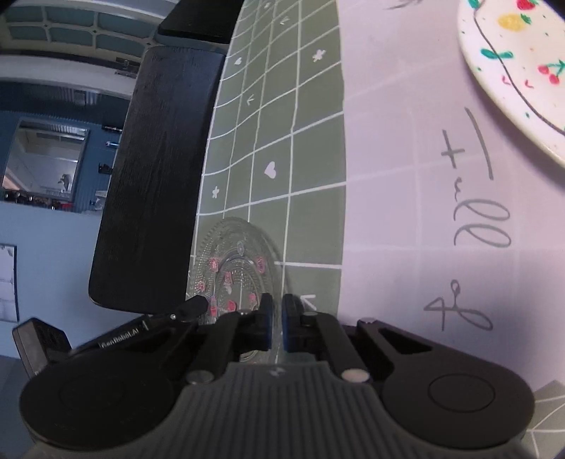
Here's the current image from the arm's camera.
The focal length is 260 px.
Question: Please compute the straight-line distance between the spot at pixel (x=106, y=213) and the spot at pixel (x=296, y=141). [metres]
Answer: 0.287

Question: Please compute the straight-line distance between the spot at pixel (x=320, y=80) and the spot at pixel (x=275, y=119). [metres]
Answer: 0.054

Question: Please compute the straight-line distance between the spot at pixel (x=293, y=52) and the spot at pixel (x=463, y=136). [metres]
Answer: 0.184

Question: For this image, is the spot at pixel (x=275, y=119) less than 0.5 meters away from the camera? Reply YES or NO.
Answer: YES

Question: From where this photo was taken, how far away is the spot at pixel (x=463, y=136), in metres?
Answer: 0.091

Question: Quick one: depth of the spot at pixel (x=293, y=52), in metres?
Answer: 0.203

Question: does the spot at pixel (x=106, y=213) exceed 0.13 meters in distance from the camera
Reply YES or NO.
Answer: YES

